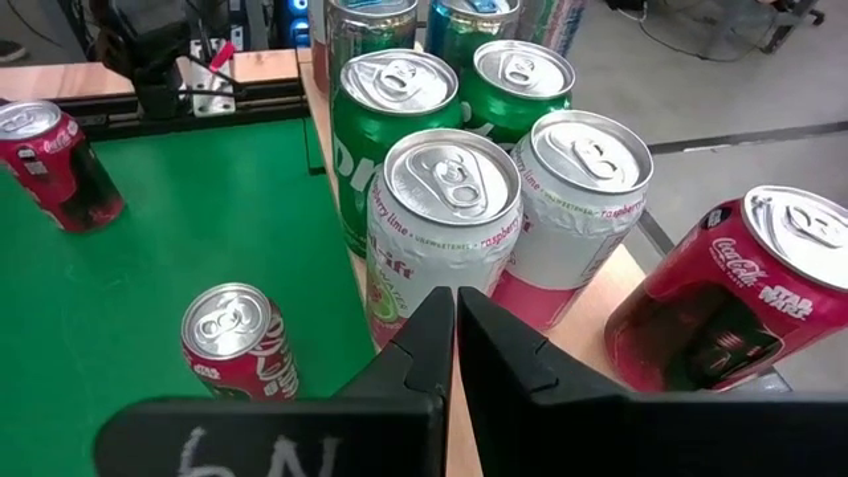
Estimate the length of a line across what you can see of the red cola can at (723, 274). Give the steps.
True span ≈ 6.7 cm
Edge pixels: (697, 224), (771, 364)
Span in pixels = √((771 - 697)² + (364 - 224)²) = 158 px
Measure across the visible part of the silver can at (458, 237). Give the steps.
True span ≈ 6.0 cm
Edge pixels: (369, 237), (517, 237)
Span in pixels = 517 - 369 = 148 px
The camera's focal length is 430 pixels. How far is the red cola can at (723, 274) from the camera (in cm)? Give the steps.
Distance from the camera = focal length × true span / span in pixels = 430 × 6.7 / 158 = 18.2 cm
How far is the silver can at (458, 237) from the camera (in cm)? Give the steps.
Distance from the camera = focal length × true span / span in pixels = 430 × 6.0 / 148 = 17.4 cm
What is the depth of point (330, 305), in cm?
42.3
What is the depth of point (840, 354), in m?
1.41
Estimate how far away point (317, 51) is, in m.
0.35
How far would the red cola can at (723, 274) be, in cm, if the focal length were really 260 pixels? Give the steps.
Distance from the camera = focal length × true span / span in pixels = 260 × 6.7 / 158 = 11.0 cm
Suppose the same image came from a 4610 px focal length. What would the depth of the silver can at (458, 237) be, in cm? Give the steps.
Distance from the camera = focal length × true span / span in pixels = 4610 × 6.0 / 148 = 186.9 cm
